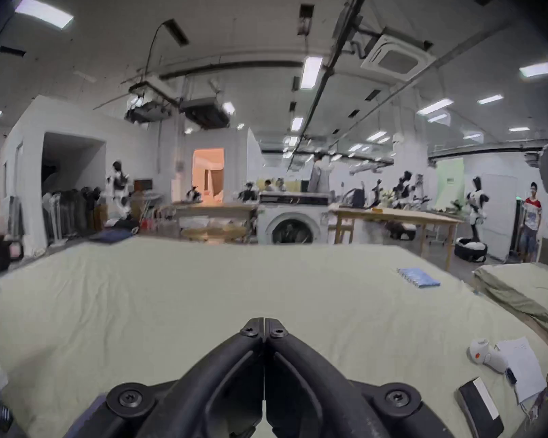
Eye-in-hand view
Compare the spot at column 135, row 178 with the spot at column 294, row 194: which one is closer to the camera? spot at column 294, row 194
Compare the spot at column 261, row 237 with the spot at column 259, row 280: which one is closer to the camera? spot at column 259, row 280
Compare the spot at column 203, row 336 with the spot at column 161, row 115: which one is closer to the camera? spot at column 203, row 336
